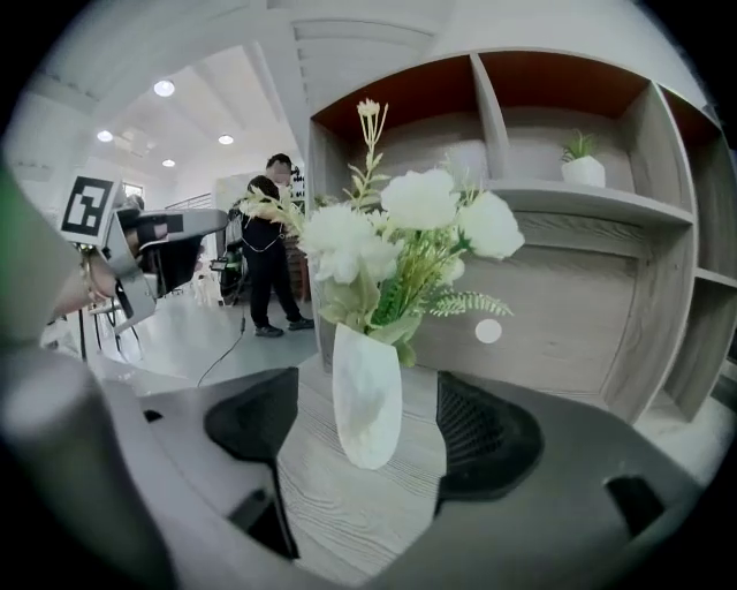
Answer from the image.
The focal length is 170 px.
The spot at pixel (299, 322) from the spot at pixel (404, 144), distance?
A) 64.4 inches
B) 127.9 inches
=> A) 64.4 inches
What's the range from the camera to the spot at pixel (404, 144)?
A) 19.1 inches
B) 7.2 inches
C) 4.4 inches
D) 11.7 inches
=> D) 11.7 inches
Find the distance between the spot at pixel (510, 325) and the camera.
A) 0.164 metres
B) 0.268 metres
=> B) 0.268 metres
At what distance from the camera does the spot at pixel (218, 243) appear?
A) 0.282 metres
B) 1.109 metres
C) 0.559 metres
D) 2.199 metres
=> D) 2.199 metres
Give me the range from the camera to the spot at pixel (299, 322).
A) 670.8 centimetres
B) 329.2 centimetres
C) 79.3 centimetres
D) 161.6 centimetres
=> D) 161.6 centimetres
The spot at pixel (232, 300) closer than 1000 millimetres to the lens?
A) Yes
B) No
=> B) No
